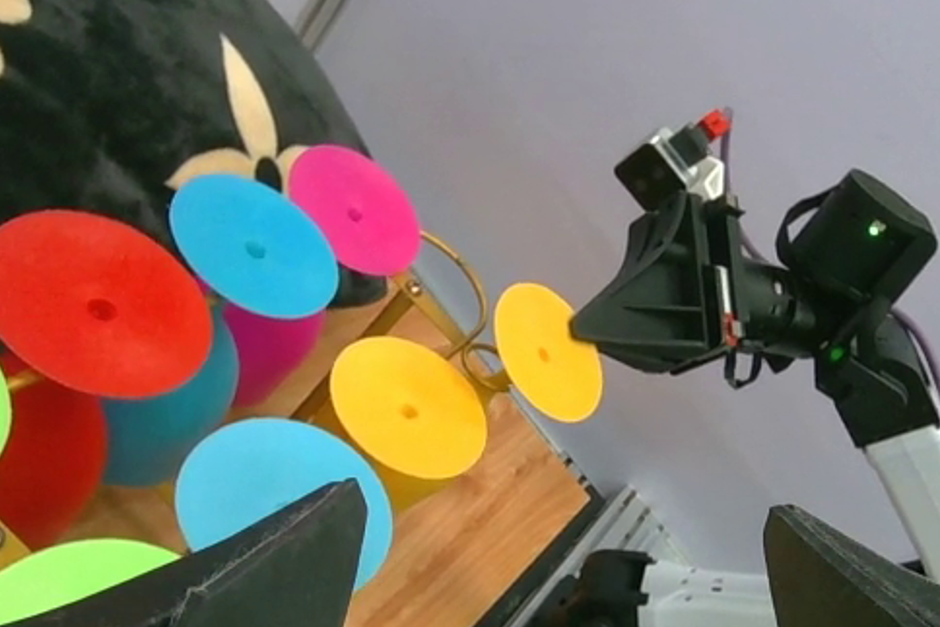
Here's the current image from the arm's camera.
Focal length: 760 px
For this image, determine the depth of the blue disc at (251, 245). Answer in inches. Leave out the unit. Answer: 13.0
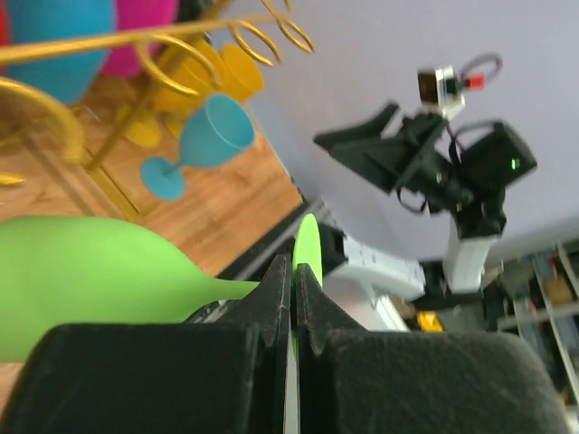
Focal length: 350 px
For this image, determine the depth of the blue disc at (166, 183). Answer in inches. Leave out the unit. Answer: 21.6
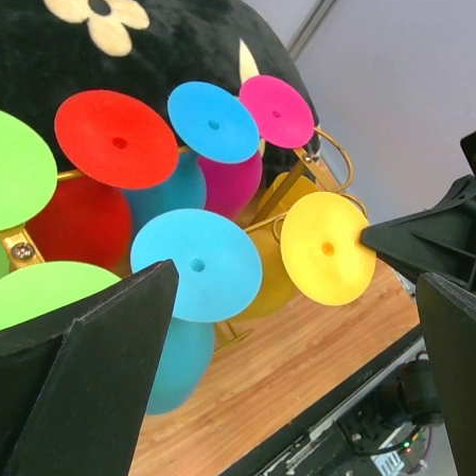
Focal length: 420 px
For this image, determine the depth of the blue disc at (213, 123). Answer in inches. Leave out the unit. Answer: 12.6
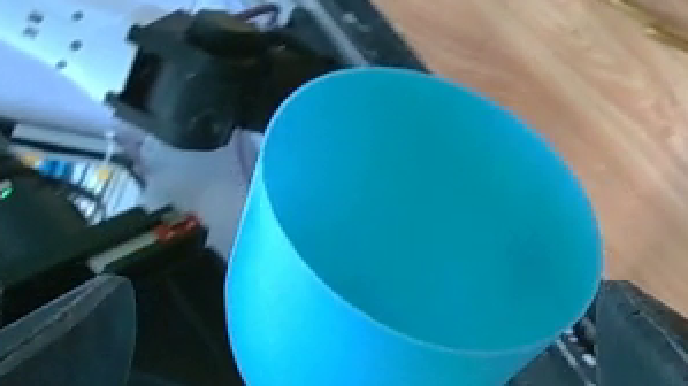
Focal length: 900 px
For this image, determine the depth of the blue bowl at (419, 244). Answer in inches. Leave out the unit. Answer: 8.9
